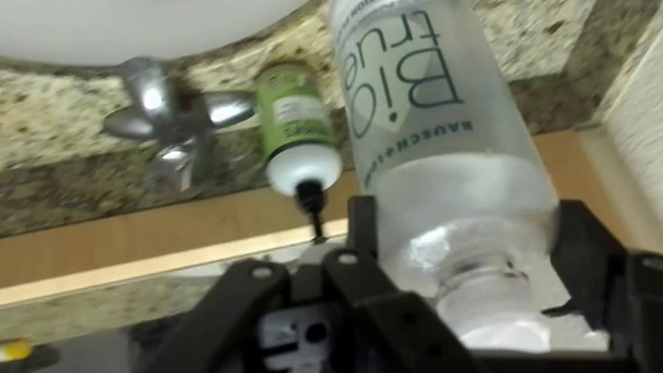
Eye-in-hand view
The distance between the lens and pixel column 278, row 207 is 53 cm.
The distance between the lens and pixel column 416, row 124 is 16 cm.
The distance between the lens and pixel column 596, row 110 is 61 cm.
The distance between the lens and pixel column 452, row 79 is 17 cm.
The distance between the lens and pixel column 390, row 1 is 19 cm.
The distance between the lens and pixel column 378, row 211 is 16 cm.
